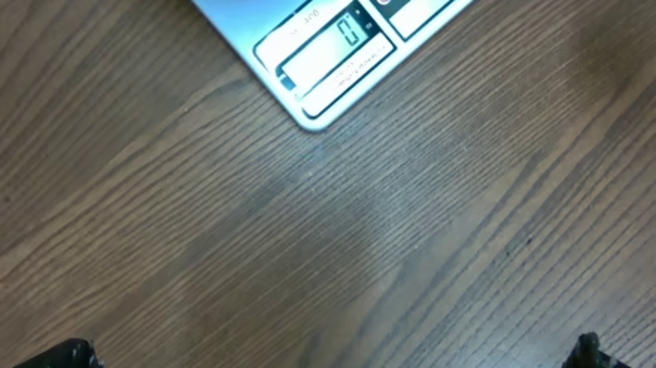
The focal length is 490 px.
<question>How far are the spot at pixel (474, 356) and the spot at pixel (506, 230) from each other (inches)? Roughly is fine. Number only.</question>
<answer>3</answer>
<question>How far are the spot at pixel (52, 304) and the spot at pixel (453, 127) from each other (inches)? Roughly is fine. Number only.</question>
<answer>11</answer>
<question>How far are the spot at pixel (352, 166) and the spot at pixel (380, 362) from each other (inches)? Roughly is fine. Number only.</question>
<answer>5</answer>
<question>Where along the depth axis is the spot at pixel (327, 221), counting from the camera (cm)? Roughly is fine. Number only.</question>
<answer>30</answer>
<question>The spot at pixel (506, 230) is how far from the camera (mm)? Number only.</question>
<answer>302</answer>
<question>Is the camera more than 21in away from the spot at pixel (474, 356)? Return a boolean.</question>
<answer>false</answer>
